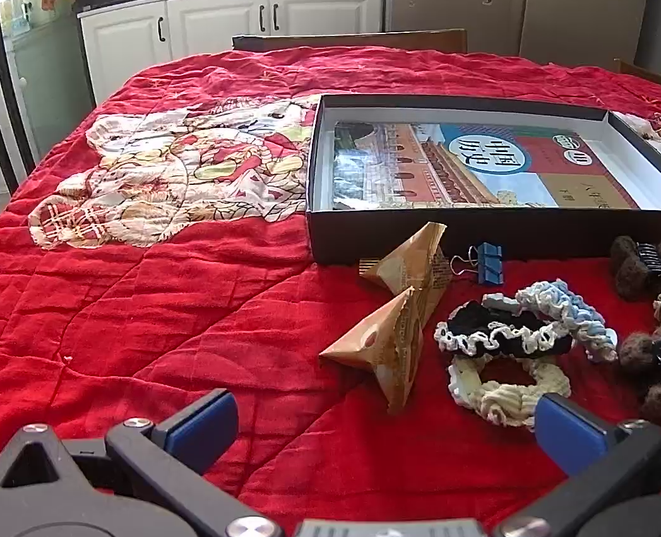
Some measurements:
Farther one, the point at (278,56) or the point at (73,155)?
Answer:
It's the point at (278,56).
Compare the point at (326,197) with the point at (43,348): which one is closer to the camera?
Answer:
The point at (43,348) is nearer the lens.
Camera-to-point at (580,44) range?
Answer:
Roughly 134.8 centimetres.
Give me the range from the camera to the point at (309,77).
Answer:
Approximately 60.4 centimetres.
Estimate the real-world distance between the point at (580,44) and the point at (43,348).
Answer:
The distance is about 172.9 centimetres.
How far from the camera would you say the point at (218,189) is?
Answer:
Somewhere near 38.9 centimetres.
